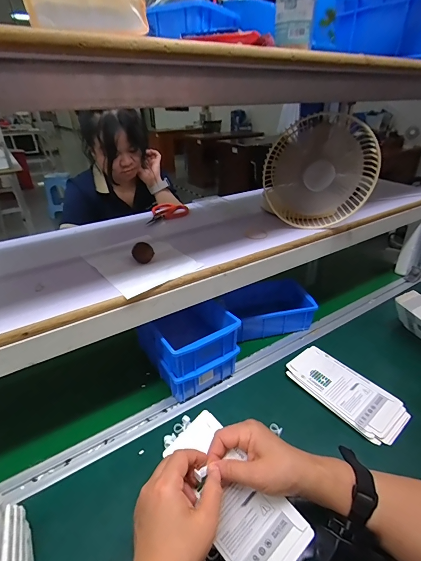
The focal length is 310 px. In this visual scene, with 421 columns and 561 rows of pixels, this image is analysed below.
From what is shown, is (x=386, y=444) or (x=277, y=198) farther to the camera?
(x=277, y=198)

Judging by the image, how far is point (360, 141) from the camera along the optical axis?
0.520m

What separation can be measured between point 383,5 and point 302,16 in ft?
0.768

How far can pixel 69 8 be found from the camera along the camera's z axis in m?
0.253

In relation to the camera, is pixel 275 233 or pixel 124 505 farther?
pixel 275 233

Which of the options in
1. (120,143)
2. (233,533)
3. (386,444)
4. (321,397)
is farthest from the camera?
(120,143)

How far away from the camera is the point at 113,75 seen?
0.968 ft

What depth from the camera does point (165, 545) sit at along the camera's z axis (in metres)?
0.267

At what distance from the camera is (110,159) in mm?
902

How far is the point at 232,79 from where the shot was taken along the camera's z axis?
14.24 inches

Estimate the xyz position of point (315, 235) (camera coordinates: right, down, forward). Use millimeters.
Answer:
(196, -84, 575)

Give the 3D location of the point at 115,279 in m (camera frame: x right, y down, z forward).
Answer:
(-0.135, -0.001, 0.435)

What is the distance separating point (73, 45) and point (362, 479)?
1.630 ft

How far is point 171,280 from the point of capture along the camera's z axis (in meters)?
0.438

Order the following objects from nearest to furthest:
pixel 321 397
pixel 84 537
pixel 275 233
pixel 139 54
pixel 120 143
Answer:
pixel 139 54 < pixel 84 537 < pixel 321 397 < pixel 275 233 < pixel 120 143

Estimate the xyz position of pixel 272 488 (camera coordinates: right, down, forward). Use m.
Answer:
(0.065, 0.219, 0.324)

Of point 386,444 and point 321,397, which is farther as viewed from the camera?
point 321,397

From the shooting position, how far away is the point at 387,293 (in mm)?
805

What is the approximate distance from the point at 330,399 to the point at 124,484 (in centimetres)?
34.2

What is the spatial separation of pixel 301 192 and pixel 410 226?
1.431 ft

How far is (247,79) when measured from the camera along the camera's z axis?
372 mm

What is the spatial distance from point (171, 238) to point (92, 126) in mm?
502

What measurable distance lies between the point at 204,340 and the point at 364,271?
78.2cm
